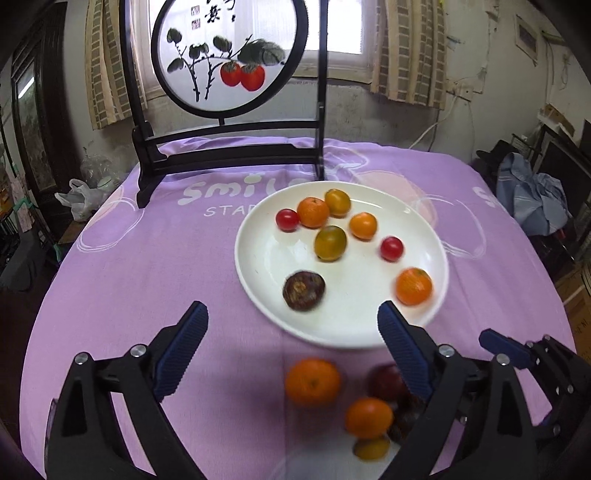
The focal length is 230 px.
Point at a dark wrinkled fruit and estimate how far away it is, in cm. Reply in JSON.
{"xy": [304, 289], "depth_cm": 21.4}
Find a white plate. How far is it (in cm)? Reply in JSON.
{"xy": [360, 280], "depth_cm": 24.9}
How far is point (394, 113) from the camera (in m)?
0.846
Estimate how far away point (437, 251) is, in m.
0.245
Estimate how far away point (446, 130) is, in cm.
84.7
